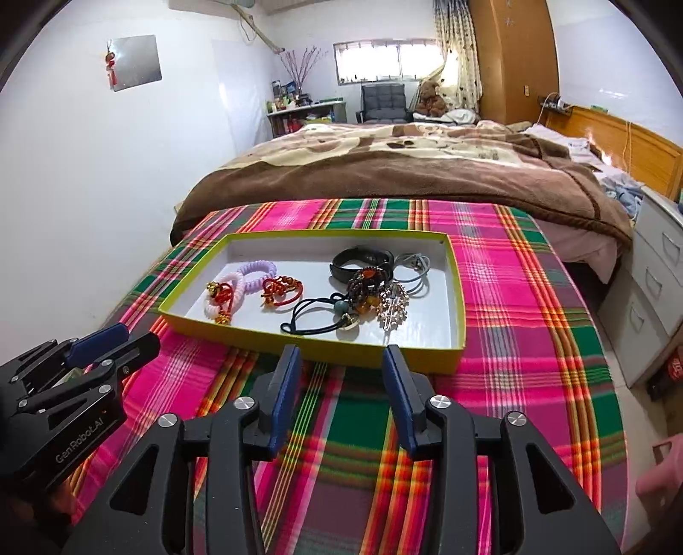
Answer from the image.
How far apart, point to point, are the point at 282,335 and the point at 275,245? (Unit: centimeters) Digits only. 16.7
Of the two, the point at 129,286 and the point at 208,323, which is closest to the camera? point at 208,323
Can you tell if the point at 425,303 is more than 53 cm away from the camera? nope
